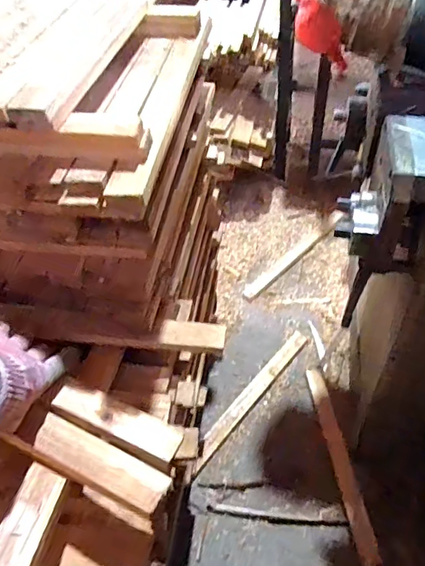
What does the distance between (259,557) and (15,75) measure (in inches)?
39.95

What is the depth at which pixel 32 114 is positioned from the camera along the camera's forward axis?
459mm

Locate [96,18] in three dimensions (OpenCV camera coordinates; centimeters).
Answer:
(-16.2, -37.1, 62.9)

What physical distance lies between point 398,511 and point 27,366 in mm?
841

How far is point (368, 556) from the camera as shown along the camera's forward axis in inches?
38.66

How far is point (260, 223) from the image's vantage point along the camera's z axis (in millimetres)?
1677

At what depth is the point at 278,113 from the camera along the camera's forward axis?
1607 mm

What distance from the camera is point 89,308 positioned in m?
0.626

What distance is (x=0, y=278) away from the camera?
682 mm

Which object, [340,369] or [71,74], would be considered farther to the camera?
[340,369]

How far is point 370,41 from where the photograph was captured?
0.634 metres

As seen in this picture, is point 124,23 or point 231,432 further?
point 231,432

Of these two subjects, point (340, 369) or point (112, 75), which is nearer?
point (112, 75)

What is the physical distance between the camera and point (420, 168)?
0.555m

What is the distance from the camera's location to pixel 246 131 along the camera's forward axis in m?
1.527

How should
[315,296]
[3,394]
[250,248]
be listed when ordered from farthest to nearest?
[250,248] → [315,296] → [3,394]

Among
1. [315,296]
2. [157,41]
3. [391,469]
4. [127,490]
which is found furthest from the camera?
[315,296]

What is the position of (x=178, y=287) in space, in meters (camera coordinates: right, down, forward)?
(-0.053, 0.005, 0.734)

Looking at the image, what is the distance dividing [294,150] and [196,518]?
4.783 feet

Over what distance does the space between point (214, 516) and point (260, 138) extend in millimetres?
1113

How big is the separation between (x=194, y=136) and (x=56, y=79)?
0.910ft

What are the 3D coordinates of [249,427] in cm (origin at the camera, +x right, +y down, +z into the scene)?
(9.6, 36.3, 119.5)

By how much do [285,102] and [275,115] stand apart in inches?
3.41
